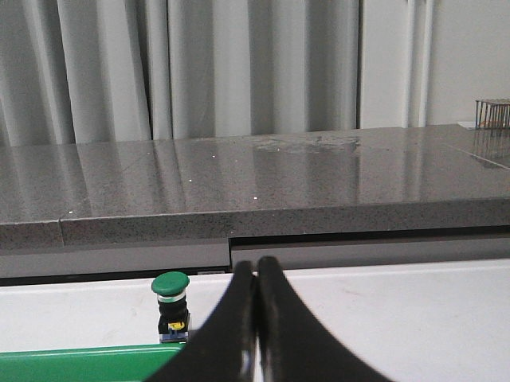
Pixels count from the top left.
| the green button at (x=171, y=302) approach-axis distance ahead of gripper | 23.0 cm |
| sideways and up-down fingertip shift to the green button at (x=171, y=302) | 8.6 cm left, 18.2 cm down |
